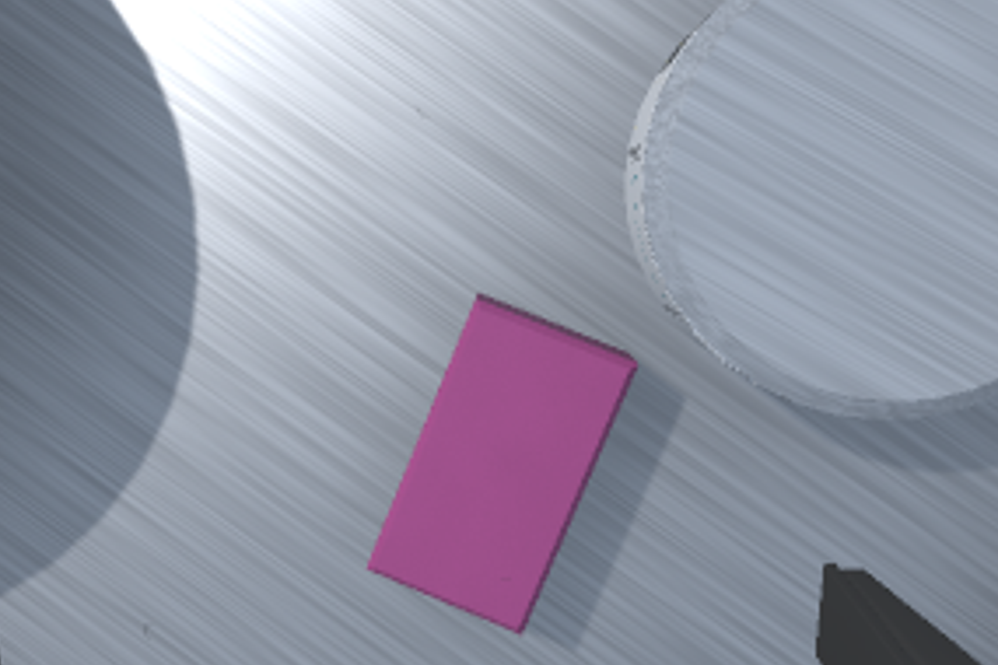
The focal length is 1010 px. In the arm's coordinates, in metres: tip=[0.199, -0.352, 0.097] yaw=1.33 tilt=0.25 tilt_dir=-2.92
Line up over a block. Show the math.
Block: pixel (502, 463)
Going straight down, the gripper lands at: (447, 456)
Offset right in the image ≈ 0.011 m
Offset up in the image ≈ -0.001 m
Image right, in the arm's axes = (cos(yaw), sin(yaw)) = (cos(1.33), sin(1.33)) = (0.238, 0.971)
Image up, in the arm's axes = (-sin(yaw), cos(yaw)) = (-0.971, 0.238)
Move = offset right × image right + offset up × image up = 0.011 × (0.238, 0.971) + (-0.001) × (-0.971, 0.238) = (0.004, 0.010) m
Goal = tip + move = (0.199, -0.352) + (0.004, 0.010) = (0.203, -0.342) m
Length of the move = √(0.004² + 0.010²) = 0.011 m
Already lined up (within 0.02 m)? 0.011 < 0.02, so yes
